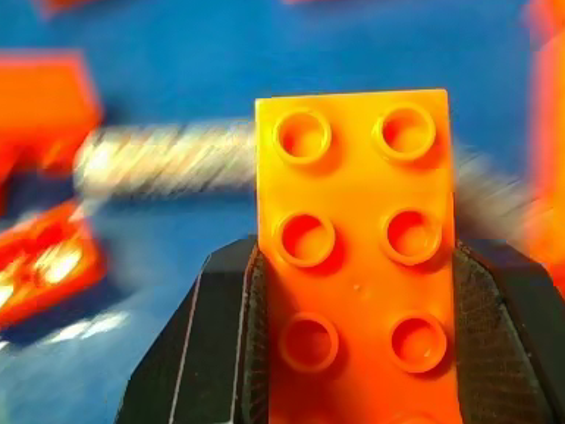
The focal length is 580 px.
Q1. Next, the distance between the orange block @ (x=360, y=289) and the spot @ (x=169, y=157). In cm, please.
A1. Around 5.5 centimetres.

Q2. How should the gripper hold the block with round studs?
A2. Grip it firmly by its sides.

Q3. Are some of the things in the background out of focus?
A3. Yes, the things in the background are blurry.

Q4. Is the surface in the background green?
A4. No, the surface in the background is blue.

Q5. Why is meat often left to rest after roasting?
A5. So it keeps its juices when cut.

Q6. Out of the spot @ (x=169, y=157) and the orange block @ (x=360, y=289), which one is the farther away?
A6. The spot @ (x=169, y=157).

